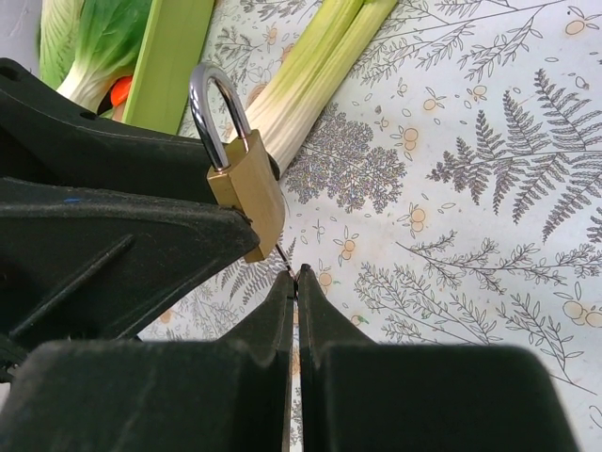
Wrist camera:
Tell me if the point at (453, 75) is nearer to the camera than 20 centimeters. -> no
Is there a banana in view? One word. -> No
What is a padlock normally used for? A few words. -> Locking things shut
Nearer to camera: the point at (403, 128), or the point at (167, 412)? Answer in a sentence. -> Of the point at (403, 128) and the point at (167, 412), nearest the camera position is the point at (167, 412).
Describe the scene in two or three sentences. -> A black gripper is over a white surface printed with ferns, leafy sprigs and small orange circles. A brass-coloured item with a shiny metal loop is by its fingers. Near the top are pale green stalks and a green container with leafy greens and something red-orange beside it.
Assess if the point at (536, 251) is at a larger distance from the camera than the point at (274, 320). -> yes
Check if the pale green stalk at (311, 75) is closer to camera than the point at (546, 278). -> no
